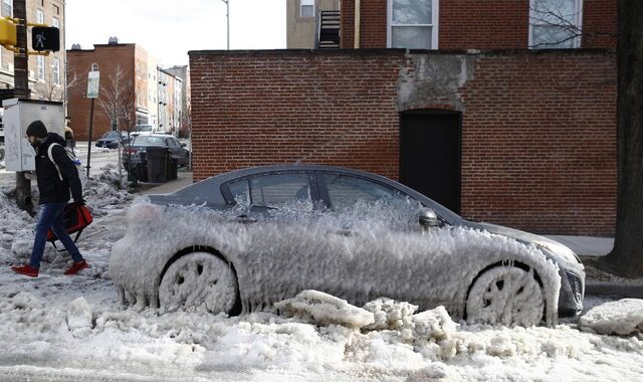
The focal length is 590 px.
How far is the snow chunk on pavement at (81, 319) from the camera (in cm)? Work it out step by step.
Edges: (79, 296), (79, 337)
Physical size ≈ 35.9 cm
Size in the image = 337 - 296 = 41 px
Depth = focal length · physical size / size in the image = 590 · 35.9 / 41 = 516.6 cm
